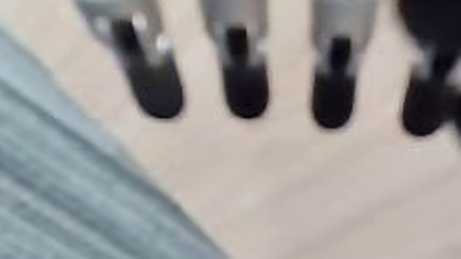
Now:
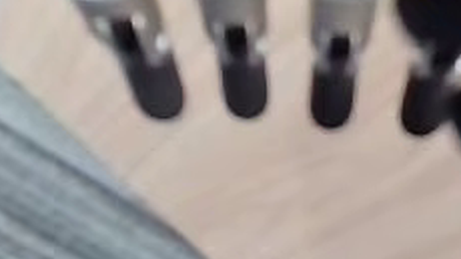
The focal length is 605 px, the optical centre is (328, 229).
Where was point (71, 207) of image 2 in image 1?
[49, 156]
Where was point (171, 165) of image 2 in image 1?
hidden
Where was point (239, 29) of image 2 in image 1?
on the gripper
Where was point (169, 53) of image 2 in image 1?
on the gripper
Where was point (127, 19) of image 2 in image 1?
on the gripper
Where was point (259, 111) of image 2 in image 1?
on the gripper
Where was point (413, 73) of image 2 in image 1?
on the gripper
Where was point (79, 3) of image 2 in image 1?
on the gripper
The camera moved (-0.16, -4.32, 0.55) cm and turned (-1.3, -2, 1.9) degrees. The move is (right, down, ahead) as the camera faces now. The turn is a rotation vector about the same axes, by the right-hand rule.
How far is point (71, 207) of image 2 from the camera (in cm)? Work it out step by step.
Same point in image 1: (49, 156)
Lens distortion: small
With the camera's turn undone = (49, 156) rotated by (1.3, 2, -1.9) degrees = (71, 152)
Parallax in y = 152 - 207 = -55 px
Pixels from centre = 152 - 229 = -77 px
Depth = (focal length * move down - pixels from centre * move ahead) / parallax = (605 * (-4.32) - (-77) * 0.55) / (-55) = (-2613.6 - (-42.35)) / (-55) = -2571.25 / (-55) = 46.8 cm
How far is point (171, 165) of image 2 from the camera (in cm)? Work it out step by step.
Same point in image 1: hidden, so can't triangulate
Depth ~ 39.9 cm
